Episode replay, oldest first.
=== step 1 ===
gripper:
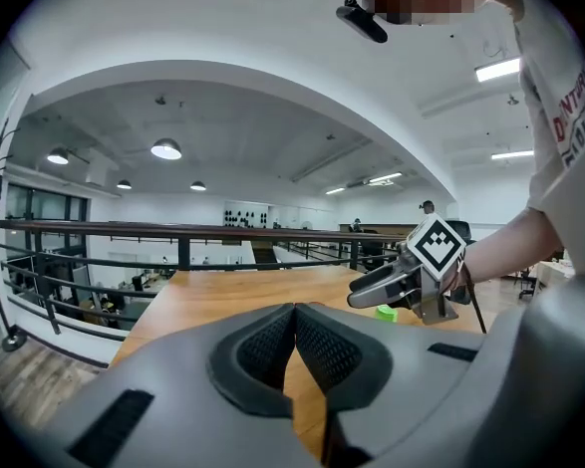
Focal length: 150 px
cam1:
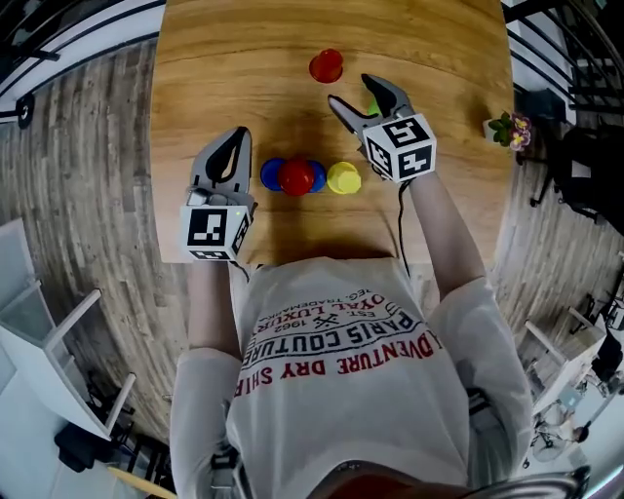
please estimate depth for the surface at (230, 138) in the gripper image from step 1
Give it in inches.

137.1

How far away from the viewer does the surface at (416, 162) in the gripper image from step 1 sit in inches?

68.7

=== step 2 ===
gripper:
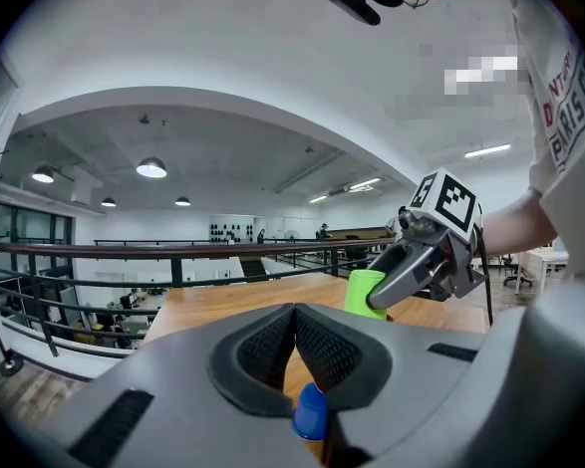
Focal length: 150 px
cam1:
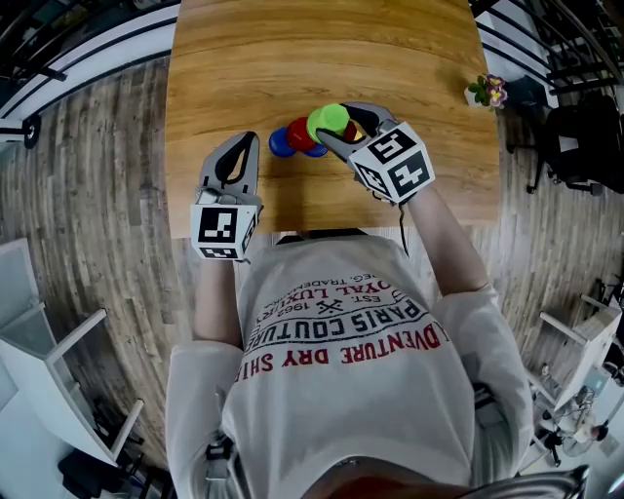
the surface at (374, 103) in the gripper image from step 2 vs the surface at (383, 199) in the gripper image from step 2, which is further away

surface at (383, 199) in the gripper image from step 2

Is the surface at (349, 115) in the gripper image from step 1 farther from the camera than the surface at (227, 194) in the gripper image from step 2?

no

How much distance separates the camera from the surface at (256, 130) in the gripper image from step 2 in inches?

113.3

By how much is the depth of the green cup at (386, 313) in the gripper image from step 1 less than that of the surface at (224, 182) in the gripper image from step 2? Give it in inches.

193.6

